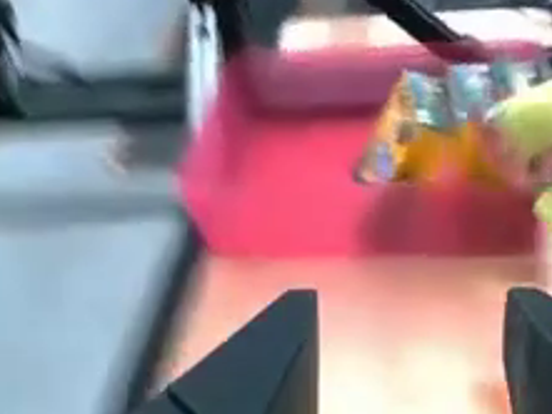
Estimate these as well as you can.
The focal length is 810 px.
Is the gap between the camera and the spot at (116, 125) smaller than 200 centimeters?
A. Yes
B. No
A. Yes
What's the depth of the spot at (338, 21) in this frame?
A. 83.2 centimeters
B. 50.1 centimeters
A. 83.2 centimeters
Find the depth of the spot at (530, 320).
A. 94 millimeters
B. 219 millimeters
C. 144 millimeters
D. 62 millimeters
A. 94 millimeters
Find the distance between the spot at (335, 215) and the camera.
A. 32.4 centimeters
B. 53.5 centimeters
B. 53.5 centimeters
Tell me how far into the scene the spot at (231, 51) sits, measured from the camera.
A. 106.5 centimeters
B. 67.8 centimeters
B. 67.8 centimeters
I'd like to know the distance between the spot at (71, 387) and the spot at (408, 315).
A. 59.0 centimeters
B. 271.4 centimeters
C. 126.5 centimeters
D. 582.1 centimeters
C. 126.5 centimeters
